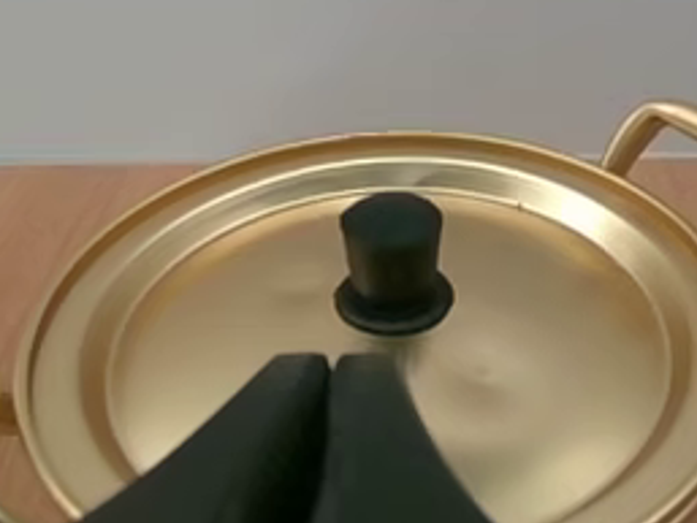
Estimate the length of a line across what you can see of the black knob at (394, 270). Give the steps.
Physical size ≈ 3.2 cm
Endpoints: (394, 193), (394, 334)
Size in pixels = 334 - 193 = 141 px
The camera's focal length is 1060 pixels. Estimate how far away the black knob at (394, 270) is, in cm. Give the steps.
Distance = focal length · physical size / size in pixels = 1060 · 3.2 / 141 = 24.1 cm
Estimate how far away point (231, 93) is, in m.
0.43
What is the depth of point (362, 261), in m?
0.23
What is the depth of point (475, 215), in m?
0.29
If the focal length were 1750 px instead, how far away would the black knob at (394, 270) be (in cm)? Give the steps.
Distance = focal length · physical size / size in pixels = 1750 · 3.2 / 141 = 39.7 cm
